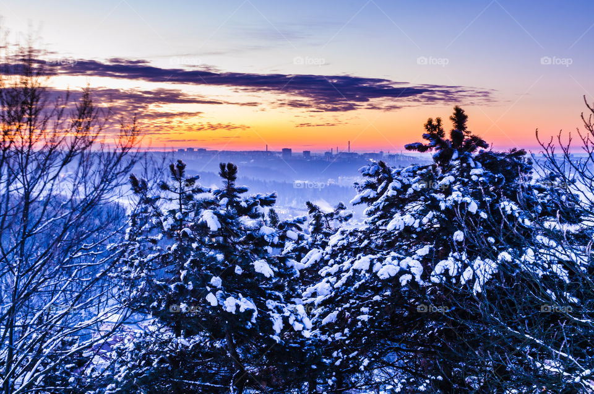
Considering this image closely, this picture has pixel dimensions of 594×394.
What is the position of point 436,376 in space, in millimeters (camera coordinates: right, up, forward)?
(3240, -4173, 8391)

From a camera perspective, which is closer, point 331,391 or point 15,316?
point 15,316

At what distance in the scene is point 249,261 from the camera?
8.83m

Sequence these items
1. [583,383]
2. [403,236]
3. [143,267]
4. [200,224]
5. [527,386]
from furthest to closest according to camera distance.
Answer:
1. [403,236]
2. [200,224]
3. [143,267]
4. [527,386]
5. [583,383]

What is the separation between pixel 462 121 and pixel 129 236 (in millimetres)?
9373

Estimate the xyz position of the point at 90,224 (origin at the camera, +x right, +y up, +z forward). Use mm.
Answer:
(-3292, -439, 5766)

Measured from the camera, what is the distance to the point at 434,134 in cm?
1009

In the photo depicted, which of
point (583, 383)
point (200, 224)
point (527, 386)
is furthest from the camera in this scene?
point (200, 224)

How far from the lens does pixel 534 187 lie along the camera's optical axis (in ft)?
31.1

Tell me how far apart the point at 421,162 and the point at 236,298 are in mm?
7453

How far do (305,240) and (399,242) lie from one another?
378cm

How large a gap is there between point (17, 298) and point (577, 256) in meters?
8.27

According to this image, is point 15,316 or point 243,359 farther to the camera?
point 243,359

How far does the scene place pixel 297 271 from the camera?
31.6 feet

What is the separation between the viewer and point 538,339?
5250 mm

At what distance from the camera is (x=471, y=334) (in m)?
9.03

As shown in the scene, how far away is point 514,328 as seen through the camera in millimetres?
7324

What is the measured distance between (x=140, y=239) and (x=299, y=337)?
4.98 metres

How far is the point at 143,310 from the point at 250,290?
2.76m

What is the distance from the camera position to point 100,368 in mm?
12281

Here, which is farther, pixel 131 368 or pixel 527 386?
pixel 131 368

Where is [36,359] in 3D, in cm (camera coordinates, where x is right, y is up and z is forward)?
(-407, -254, 564)

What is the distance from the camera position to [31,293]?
4992 mm
